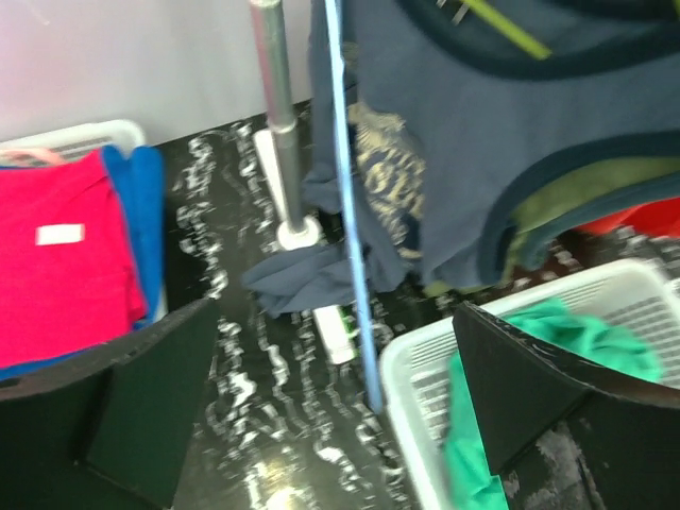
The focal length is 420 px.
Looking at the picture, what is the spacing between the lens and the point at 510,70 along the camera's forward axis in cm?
28.5

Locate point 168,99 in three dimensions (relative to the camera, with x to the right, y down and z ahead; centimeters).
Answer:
(-25.0, -23.1, 59.5)

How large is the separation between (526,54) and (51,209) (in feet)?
1.764

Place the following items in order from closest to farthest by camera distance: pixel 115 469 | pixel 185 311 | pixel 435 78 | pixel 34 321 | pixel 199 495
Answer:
1. pixel 115 469
2. pixel 185 311
3. pixel 435 78
4. pixel 34 321
5. pixel 199 495

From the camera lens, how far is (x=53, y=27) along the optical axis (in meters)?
0.451

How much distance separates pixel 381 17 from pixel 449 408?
439mm

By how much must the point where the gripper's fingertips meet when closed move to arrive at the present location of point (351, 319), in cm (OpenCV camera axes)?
(1.5, 6.3, 41.5)

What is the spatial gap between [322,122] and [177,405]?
440 millimetres

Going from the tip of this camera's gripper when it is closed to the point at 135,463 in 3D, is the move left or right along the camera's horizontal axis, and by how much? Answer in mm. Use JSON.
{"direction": "left", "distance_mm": 44}

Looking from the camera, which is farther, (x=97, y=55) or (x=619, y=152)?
(x=97, y=55)

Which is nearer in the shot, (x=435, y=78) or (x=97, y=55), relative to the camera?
(x=435, y=78)

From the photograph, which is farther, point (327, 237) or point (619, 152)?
point (327, 237)

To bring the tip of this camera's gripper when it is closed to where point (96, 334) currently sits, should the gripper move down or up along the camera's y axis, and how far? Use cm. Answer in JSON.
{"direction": "down", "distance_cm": 6.3}

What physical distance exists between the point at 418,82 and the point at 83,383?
0.355m

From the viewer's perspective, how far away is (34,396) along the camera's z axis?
61mm

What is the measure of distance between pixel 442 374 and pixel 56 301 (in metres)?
0.464

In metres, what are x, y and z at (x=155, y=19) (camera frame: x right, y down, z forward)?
(-0.220, -0.283, 0.484)

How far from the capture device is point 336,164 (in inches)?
21.18

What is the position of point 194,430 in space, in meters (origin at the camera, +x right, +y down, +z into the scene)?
(-0.183, 0.215, 0.515)

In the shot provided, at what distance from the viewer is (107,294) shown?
46.1 cm

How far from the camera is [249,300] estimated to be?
57.5 cm

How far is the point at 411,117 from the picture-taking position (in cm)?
39.9

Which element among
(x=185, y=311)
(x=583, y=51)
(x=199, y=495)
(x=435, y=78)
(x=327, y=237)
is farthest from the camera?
(x=327, y=237)

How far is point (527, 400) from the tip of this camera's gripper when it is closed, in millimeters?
72

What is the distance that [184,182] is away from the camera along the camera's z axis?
2.112 feet

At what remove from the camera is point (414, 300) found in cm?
57.3

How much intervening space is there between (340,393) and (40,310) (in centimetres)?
35.7
